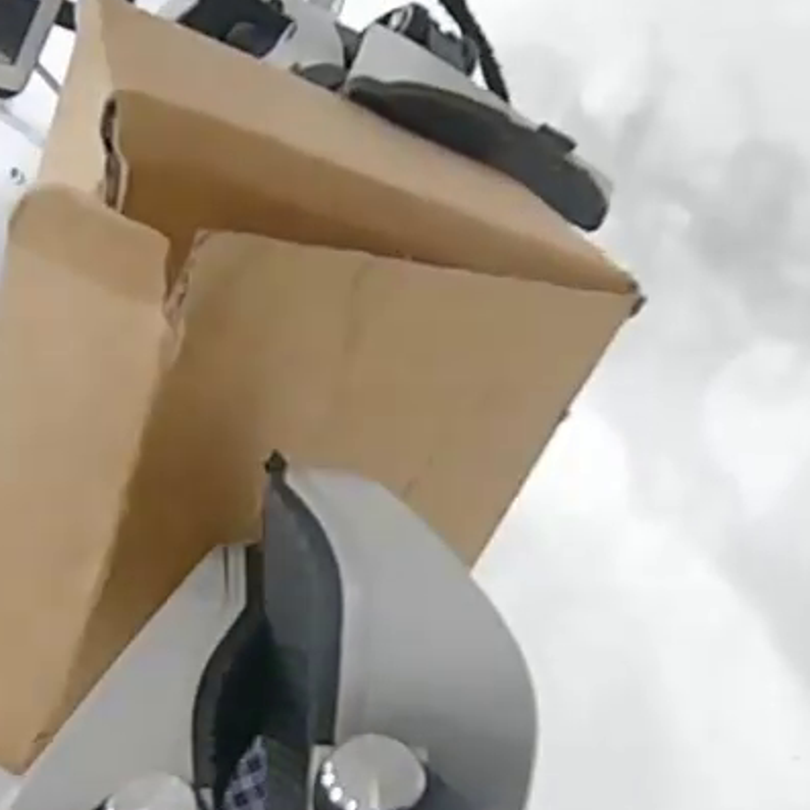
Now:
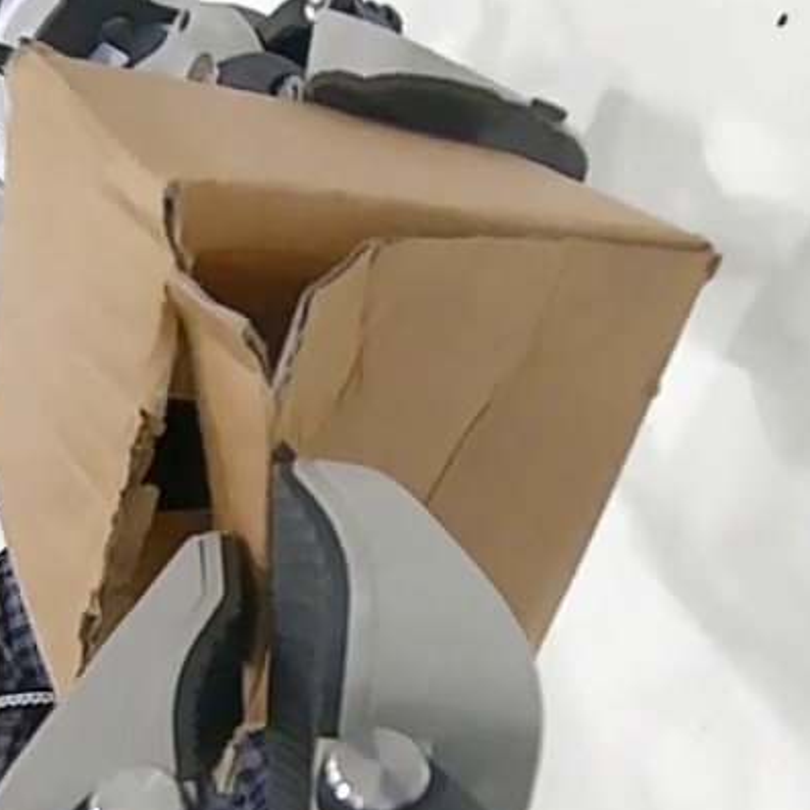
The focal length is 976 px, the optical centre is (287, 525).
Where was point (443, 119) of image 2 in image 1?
moved
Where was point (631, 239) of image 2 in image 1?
moved
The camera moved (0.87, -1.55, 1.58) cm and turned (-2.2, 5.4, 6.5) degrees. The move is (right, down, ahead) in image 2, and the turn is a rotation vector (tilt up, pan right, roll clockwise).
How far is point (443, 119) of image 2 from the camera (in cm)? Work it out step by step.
Match in image 1: it moved, so can't triangulate
Estimated depth ≈ 18.5 cm
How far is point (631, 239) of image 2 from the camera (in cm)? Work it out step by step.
Match in image 1: it moved, so can't triangulate
Estimated depth ≈ 15.1 cm
